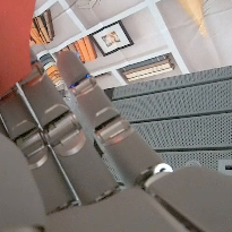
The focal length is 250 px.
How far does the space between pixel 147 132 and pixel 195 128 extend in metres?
0.247

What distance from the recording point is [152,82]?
72.60 inches

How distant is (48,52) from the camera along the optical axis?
90.4 centimetres

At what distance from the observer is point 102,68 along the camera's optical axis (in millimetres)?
933

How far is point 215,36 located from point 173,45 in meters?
0.096

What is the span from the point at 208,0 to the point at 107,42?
26.4cm

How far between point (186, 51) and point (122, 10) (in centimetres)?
21.5

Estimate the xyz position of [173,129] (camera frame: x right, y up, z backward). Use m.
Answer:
(0.301, -0.080, -1.626)

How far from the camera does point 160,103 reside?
68.71 inches

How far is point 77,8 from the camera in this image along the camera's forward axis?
0.738 meters

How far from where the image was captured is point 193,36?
78.0 centimetres

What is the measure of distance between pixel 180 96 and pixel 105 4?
42.40 inches

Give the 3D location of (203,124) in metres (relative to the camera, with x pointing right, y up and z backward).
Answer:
(0.433, -0.050, -1.584)

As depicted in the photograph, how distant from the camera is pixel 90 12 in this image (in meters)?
0.747

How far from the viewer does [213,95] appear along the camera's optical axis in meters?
1.642

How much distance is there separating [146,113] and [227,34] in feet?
3.282

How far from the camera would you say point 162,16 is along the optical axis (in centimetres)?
73.8

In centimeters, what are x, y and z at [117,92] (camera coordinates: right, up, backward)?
(-1.2, 15.1, -191.0)
